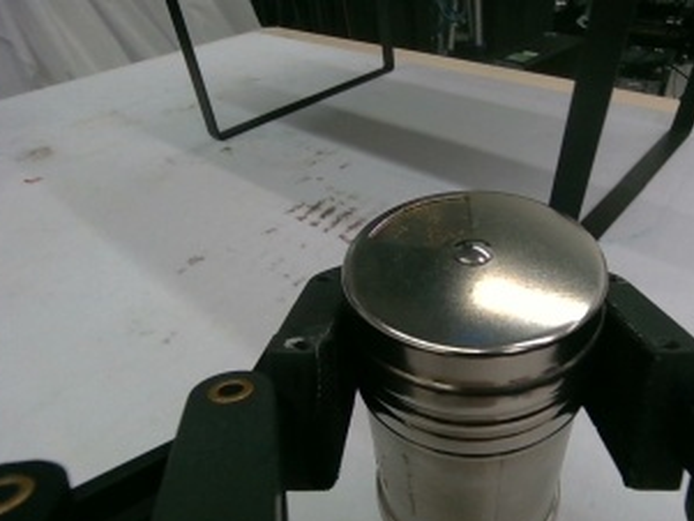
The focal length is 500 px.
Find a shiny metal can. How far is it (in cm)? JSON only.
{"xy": [473, 356], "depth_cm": 6.1}
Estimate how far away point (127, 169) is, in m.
0.365
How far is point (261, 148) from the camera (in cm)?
38.2
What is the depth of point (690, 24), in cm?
237.3
